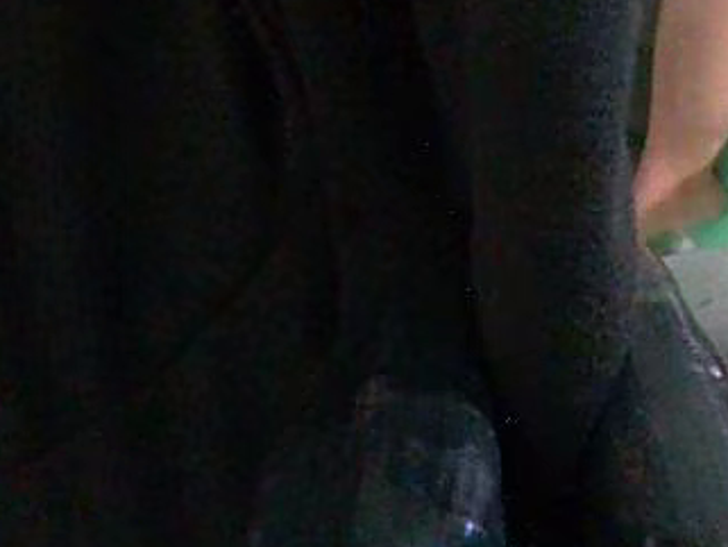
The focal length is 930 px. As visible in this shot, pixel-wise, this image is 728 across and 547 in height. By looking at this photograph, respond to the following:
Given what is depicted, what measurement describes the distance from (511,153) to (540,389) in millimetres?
16

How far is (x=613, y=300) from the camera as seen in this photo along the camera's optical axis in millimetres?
62

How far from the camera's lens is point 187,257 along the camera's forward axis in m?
0.116

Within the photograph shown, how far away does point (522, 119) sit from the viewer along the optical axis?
58 mm

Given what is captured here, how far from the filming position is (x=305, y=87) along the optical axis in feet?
0.304

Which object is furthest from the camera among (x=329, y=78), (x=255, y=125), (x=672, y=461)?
(x=255, y=125)

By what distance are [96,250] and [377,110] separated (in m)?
0.055

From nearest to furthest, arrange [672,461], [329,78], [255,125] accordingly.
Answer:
[672,461] < [329,78] < [255,125]

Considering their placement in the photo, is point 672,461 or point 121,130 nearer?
point 672,461

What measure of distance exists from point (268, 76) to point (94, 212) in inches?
1.35

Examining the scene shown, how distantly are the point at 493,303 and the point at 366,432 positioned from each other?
0.012m

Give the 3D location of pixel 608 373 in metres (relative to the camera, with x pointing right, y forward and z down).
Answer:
(0.017, 0.063, 0.007)

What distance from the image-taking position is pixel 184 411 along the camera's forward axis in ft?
0.392

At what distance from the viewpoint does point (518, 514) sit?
65mm

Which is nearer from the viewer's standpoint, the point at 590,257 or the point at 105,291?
the point at 590,257

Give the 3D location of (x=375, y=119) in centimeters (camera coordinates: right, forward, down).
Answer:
(0.1, 8.2, -1.4)

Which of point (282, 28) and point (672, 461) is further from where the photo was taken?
point (282, 28)

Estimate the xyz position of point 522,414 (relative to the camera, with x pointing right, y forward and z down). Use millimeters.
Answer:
(11, 64, 10)

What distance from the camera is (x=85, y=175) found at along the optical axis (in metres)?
0.121

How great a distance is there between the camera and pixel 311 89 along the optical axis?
88 millimetres

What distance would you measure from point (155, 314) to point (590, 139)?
7.6 cm

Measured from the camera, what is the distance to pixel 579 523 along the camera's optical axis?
2.42 inches
